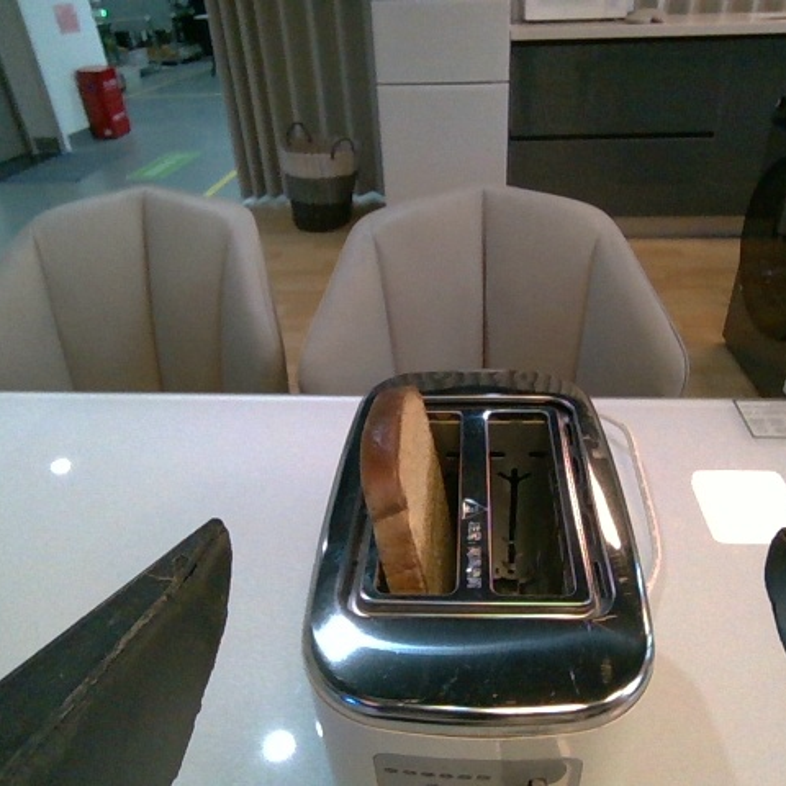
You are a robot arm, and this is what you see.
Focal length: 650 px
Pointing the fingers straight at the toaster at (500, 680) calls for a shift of 1.3 centimeters to the right and 14.8 centimeters down.
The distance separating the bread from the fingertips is 19.6 centimeters.
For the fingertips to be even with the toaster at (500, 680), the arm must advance 8.6 centimeters.
